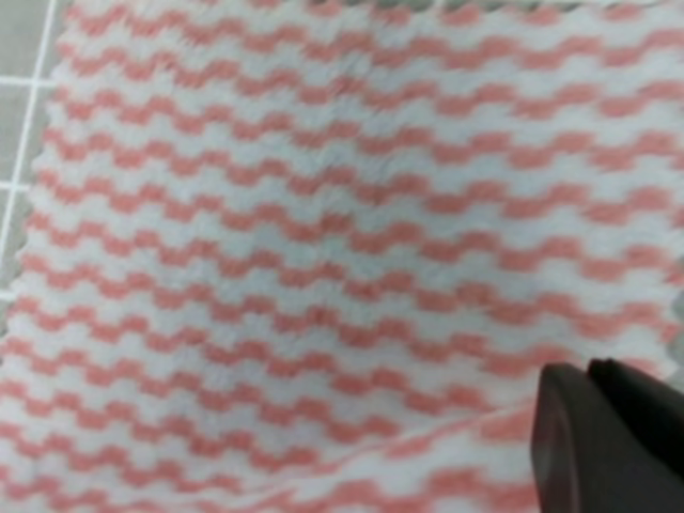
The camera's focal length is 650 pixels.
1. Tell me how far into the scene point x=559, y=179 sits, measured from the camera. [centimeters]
18.6 centimeters.
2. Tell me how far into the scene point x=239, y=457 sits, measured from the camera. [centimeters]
20.3 centimeters.
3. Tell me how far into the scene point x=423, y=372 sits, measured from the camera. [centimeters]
19.1 centimeters.
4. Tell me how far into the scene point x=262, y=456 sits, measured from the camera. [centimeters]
20.1 centimeters.
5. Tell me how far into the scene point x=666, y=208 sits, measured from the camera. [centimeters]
17.8 centimeters.
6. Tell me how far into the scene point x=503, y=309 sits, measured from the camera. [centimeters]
18.6 centimeters.
